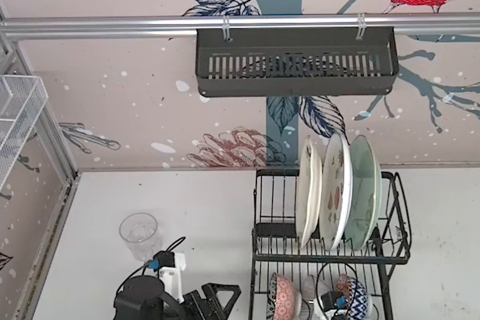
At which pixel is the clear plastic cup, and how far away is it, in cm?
(141, 231), 106.7 cm
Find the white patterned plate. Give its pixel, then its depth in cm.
(338, 216), 69.1 cm
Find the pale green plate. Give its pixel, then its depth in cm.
(365, 212), 71.1 cm
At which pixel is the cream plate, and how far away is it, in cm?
(308, 194), 69.4 cm
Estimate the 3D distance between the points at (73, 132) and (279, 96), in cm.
54.3
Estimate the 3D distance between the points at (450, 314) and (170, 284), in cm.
59.3
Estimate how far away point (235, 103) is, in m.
1.126
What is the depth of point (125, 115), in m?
1.149
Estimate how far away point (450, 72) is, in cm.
107.0
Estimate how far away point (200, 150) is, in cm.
123.3
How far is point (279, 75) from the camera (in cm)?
107.2
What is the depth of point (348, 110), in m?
1.159
